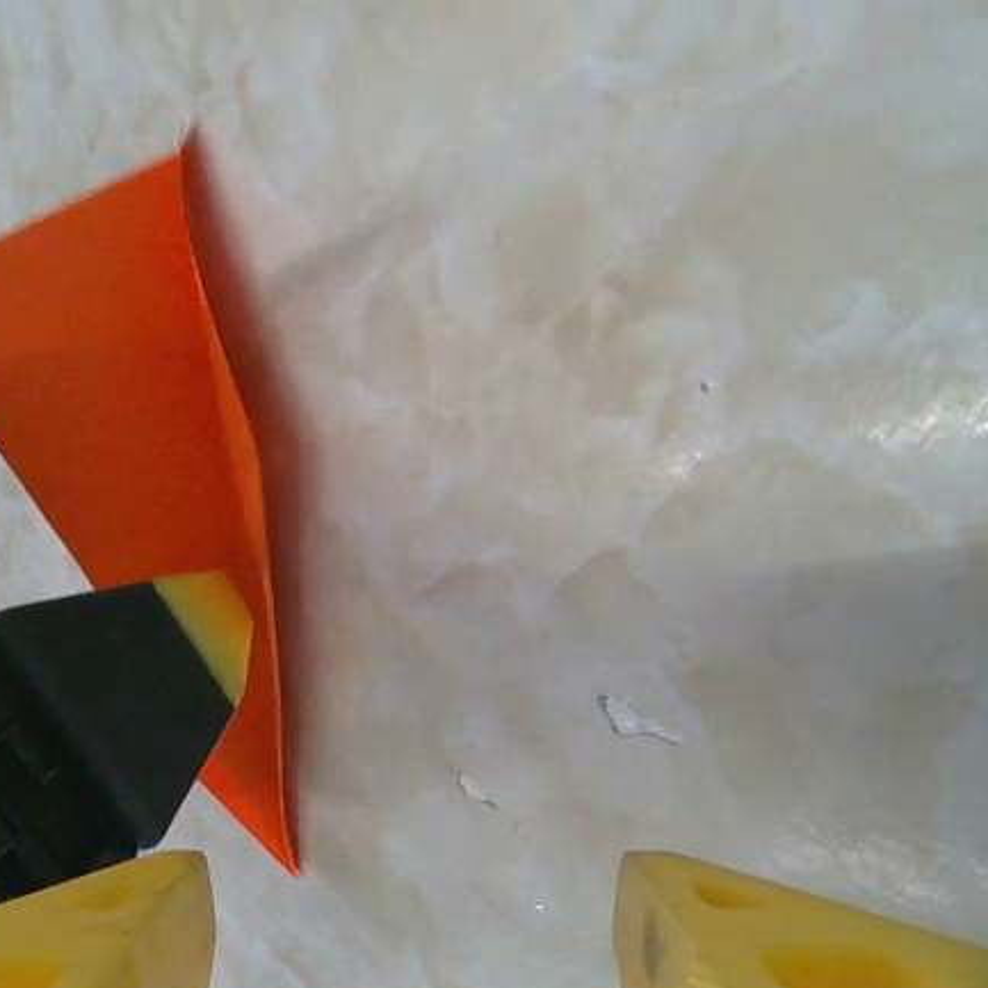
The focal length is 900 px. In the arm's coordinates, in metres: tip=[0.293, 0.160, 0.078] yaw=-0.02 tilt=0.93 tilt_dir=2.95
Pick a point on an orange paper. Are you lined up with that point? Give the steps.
Orange paper: at (71, 329)
Spot straight below the gripper: (781, 708)
Gap right in the picture ≈ -0.192 m
Gap up in the picture ≈ 0.046 m
Picture right, in the arm's axes = (cos(yaw), sin(yaw)) = (cos(-0.02), sin(-0.02)) = (1.000, -0.020)
Picture up, in the arm's axes = (-sin(yaw), cos(yaw)) = (0.020, 1.000)
Move = gap right * picture right + gap up * picture up = -0.192 * (1.000, -0.020) + 0.046 * (0.020, 1.000) = (-0.191, 0.050) m
Goal = tip + move = (0.293, 0.160) + (-0.191, 0.050) = (0.102, 0.210) m
Length of the move = sqrt((-0.191)^2 + 0.050^2) = 0.197 m
Lined up (within 0.02 m)? 0.197 >= 0.02, so no
